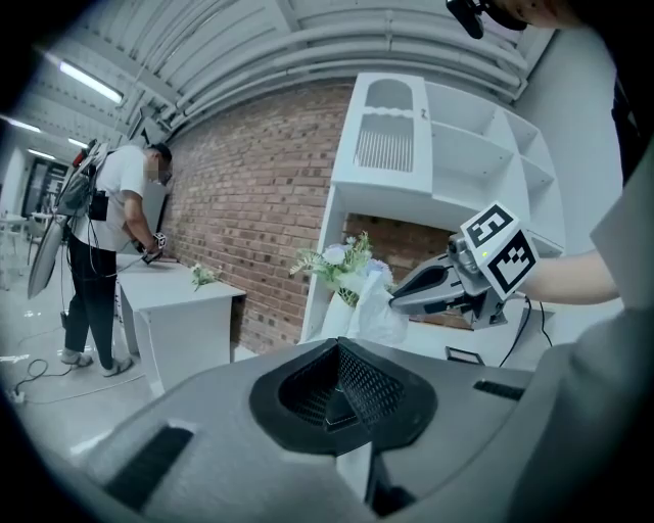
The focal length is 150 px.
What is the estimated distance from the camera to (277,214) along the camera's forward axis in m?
0.824

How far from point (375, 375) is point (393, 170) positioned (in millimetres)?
485

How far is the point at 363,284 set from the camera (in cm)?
28.0

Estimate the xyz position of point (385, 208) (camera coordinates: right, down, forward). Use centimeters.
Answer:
(20.9, -19.9, 54.5)

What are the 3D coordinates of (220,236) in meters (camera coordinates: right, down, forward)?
(-0.760, -0.174, 0.927)

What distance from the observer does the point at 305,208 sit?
0.786m

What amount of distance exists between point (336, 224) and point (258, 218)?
1.854 feet

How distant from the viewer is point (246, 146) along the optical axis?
0.926 m

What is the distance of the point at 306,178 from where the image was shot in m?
0.794

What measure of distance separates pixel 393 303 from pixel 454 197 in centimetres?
68.6

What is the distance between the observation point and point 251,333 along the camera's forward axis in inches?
32.87

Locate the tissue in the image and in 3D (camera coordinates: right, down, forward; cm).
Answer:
[375, 313], at (6.0, 6.8, 19.4)

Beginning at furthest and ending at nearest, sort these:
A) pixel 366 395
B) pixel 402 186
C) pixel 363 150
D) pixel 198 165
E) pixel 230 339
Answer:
pixel 198 165
pixel 230 339
pixel 363 150
pixel 402 186
pixel 366 395

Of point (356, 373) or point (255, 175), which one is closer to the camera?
point (356, 373)

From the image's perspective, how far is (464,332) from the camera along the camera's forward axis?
0.501 m

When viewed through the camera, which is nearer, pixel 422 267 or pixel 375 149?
pixel 422 267

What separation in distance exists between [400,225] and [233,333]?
117.9 centimetres

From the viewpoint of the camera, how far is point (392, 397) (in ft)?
0.173
